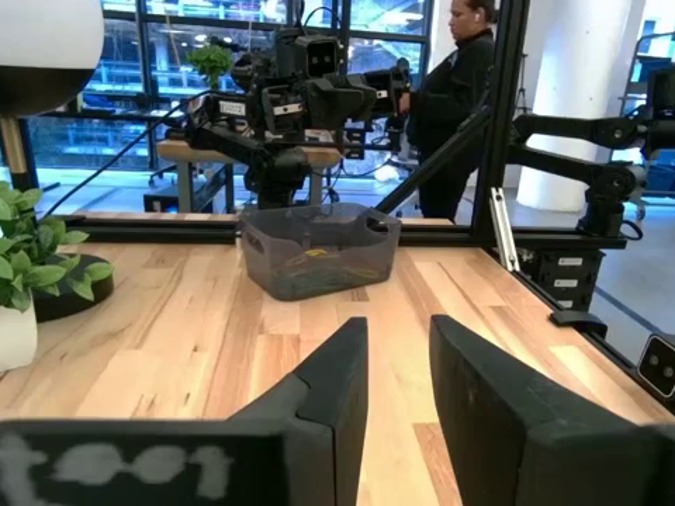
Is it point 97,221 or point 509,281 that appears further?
point 97,221

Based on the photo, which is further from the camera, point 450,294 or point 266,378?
point 450,294

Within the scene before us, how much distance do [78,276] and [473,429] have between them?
0.419 metres

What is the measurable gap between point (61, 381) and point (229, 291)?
22.1 centimetres

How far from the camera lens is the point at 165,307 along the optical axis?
21.24 inches

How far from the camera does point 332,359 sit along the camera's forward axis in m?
0.081

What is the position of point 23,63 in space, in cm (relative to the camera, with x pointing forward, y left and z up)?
(41.1, 27.4, 16.5)

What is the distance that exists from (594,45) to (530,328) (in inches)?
139.13

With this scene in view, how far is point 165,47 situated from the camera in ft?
11.426

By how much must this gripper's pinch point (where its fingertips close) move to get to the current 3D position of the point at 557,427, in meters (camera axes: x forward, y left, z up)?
(-0.053, -0.012, -0.002)

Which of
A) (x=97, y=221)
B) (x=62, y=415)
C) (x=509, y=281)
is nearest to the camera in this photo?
(x=62, y=415)

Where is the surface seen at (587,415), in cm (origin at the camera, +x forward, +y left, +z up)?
(5.9, -3.4, -2.2)

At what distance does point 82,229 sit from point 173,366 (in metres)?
0.436

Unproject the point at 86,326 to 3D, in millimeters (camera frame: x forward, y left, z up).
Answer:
(491, 264, -78)

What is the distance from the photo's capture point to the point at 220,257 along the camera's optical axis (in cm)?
69.5

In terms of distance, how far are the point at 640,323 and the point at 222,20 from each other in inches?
134.40

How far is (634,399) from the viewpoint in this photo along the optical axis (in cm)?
39.7

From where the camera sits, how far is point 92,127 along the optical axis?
3.772 metres

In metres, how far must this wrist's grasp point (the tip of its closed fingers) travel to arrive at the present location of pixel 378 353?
0.363

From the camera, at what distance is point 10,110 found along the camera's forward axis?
44.6 cm

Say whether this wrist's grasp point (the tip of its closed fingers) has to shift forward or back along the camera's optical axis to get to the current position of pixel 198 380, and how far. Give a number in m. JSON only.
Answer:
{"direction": "forward", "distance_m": 0.302}

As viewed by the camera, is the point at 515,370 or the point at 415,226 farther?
the point at 415,226

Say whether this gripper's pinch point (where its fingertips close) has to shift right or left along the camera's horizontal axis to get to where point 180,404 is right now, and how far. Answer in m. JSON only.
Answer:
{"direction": "left", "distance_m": 0.145}

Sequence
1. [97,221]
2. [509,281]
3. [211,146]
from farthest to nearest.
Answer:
1. [211,146]
2. [97,221]
3. [509,281]

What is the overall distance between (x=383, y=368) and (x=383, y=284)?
0.661 ft

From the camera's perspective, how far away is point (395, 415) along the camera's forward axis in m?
0.373

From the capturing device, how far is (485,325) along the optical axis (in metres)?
0.524
